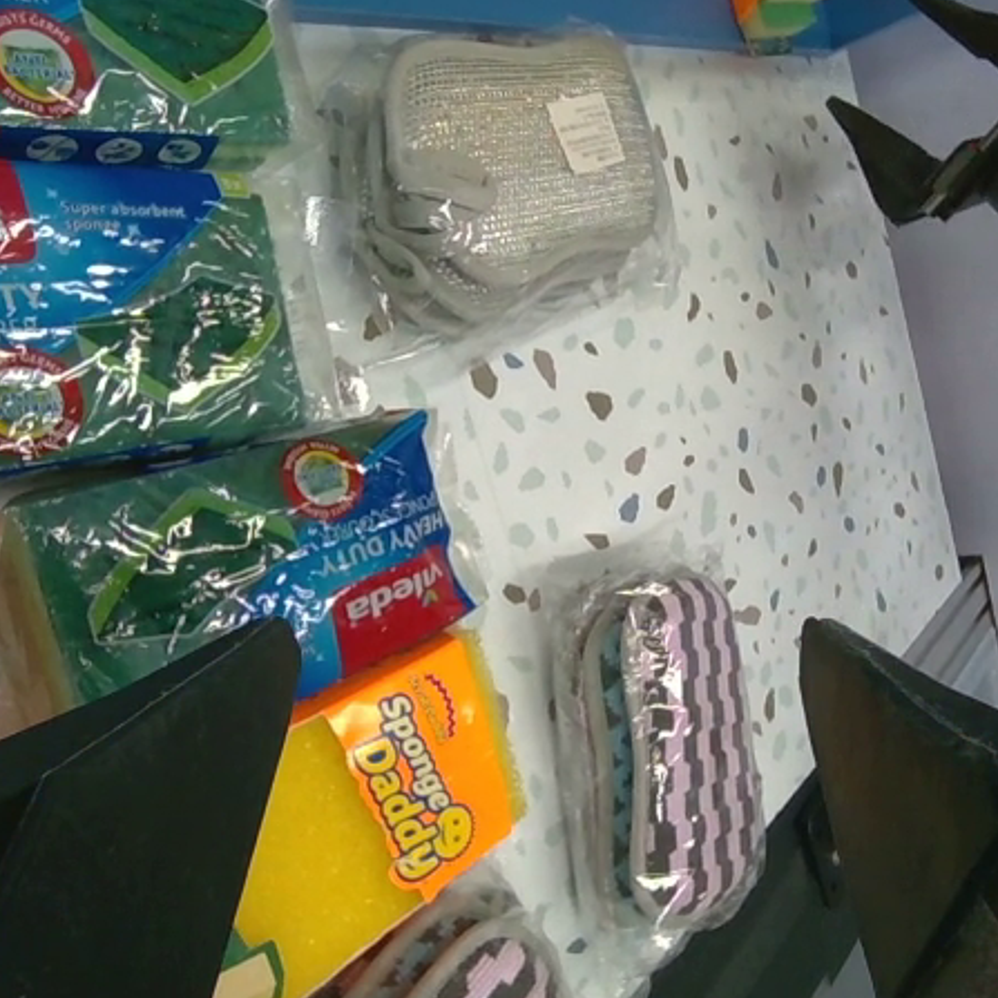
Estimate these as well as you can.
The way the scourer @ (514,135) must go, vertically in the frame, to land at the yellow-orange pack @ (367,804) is down.
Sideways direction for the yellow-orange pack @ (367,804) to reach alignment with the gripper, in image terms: right.
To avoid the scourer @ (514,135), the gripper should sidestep right.
